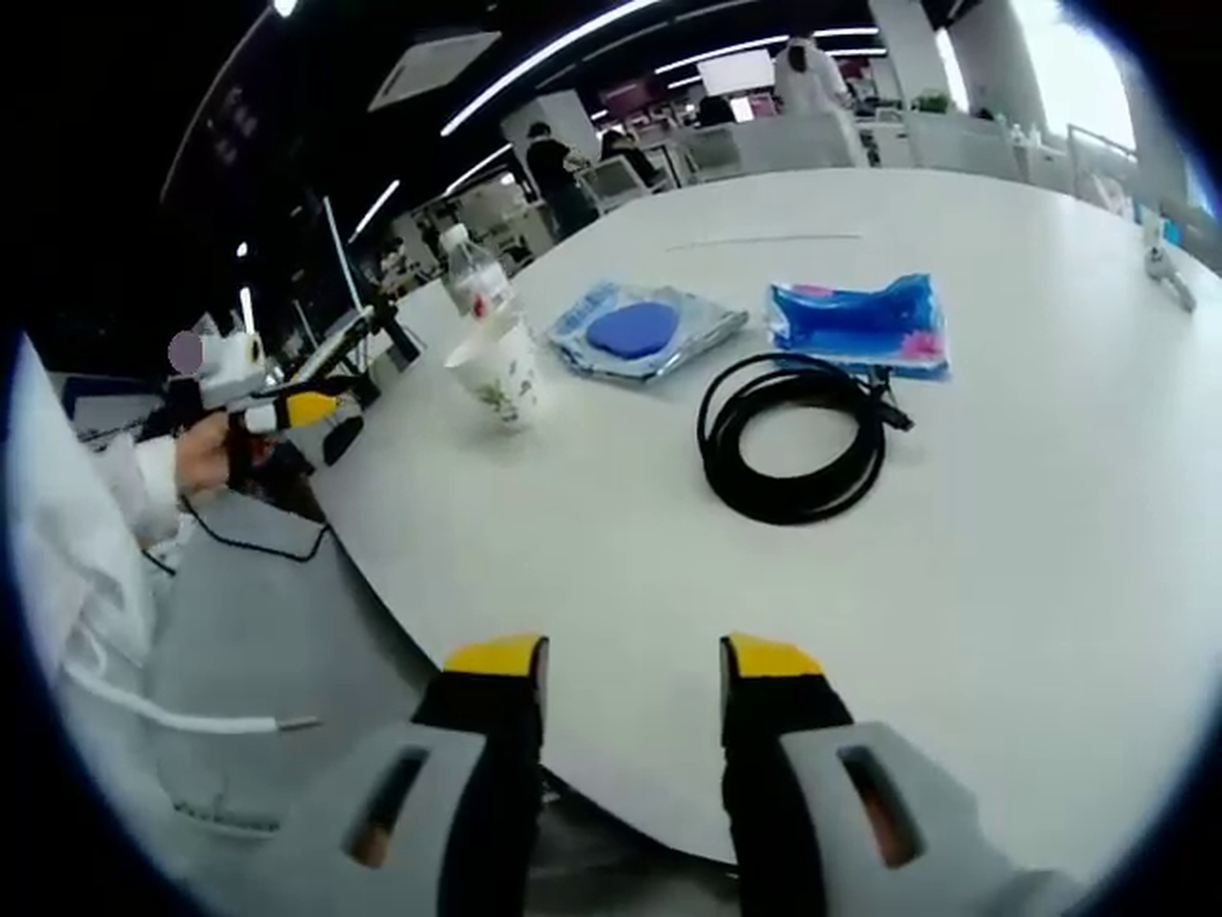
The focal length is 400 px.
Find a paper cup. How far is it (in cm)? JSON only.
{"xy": [493, 363], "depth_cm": 28.6}
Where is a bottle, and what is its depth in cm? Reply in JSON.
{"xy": [478, 281], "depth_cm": 39.6}
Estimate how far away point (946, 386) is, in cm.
19.1
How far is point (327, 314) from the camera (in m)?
0.661
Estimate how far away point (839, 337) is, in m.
0.251
